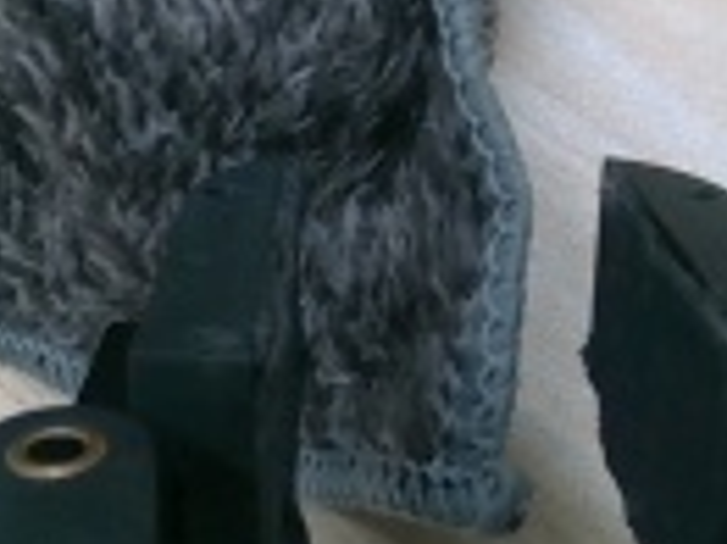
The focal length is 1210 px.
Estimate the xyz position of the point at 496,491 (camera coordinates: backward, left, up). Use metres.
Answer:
(-0.109, -0.012, -0.019)

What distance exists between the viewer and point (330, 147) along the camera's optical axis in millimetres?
118

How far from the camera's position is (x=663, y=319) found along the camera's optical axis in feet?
0.279

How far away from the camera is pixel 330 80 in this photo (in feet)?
0.387

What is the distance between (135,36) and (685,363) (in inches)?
2.91

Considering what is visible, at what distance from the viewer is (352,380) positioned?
0.105 meters

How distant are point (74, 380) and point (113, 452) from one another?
4.8 cm

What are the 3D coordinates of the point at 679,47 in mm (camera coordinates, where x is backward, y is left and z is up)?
(-143, -38, 27)

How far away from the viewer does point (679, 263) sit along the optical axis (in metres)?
0.084

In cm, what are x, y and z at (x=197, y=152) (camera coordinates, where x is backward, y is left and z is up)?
(-11.8, 1.6, 1.2)

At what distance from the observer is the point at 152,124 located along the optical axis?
121mm

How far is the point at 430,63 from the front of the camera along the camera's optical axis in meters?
0.117

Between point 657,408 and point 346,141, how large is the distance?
0.148 feet

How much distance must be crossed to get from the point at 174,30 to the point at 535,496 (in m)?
0.061

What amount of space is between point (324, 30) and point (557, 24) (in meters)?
0.038

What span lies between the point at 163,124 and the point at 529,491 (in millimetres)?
52

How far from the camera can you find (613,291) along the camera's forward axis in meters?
0.096

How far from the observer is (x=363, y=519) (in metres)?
0.114
